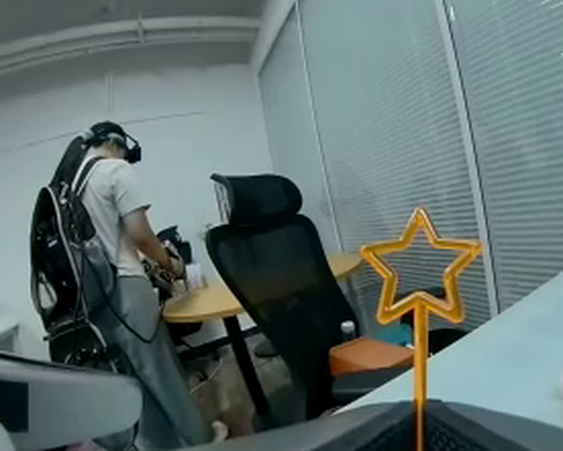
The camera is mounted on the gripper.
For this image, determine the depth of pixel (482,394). About 25.6 cm.
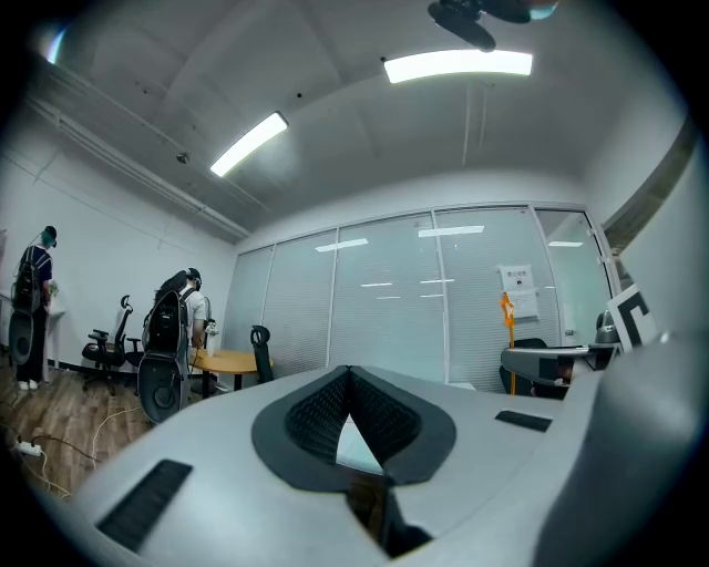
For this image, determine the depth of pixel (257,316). About 220.0 cm.
